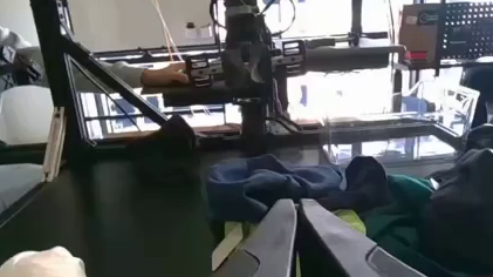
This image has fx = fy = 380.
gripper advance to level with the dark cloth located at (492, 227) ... 18.3 cm
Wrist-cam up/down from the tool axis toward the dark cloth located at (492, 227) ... Down
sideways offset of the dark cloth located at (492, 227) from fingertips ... Right 18.4 cm
